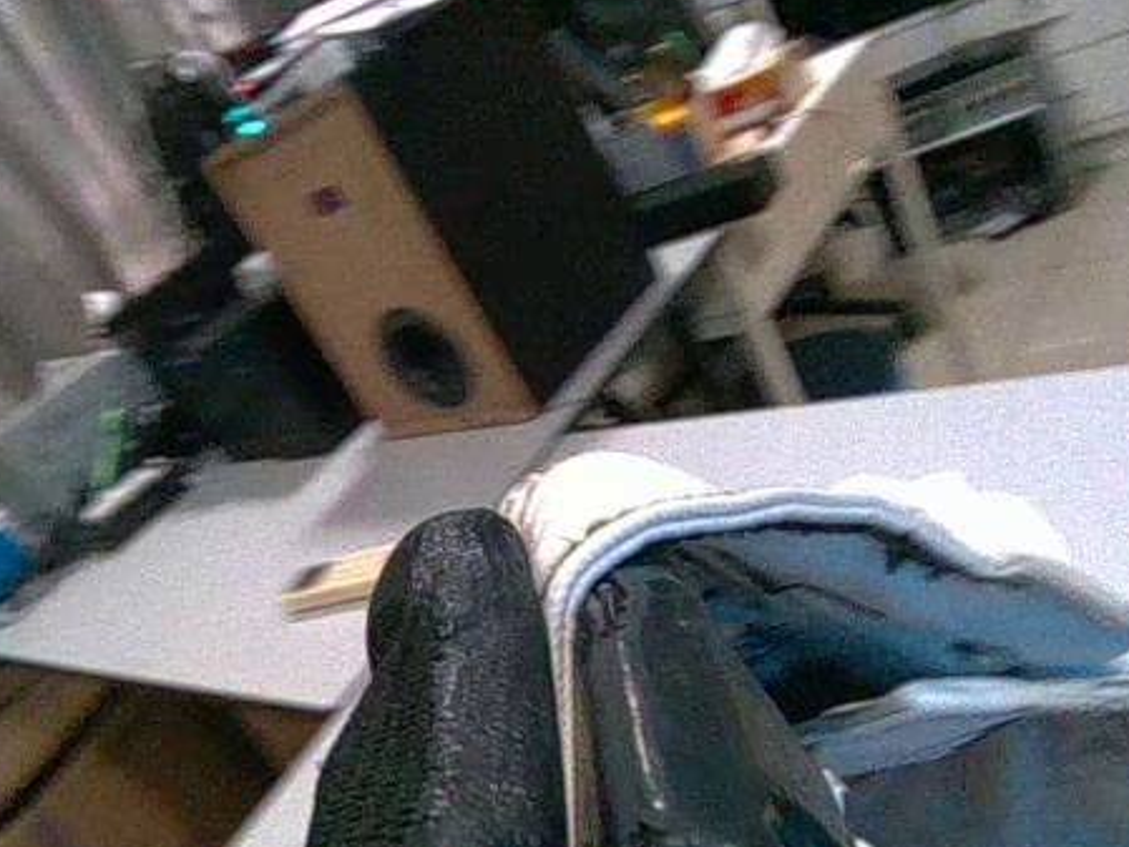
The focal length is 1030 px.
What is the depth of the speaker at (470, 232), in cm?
85.9
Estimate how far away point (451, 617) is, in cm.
7.4
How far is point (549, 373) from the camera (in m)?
0.903
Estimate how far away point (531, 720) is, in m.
0.066
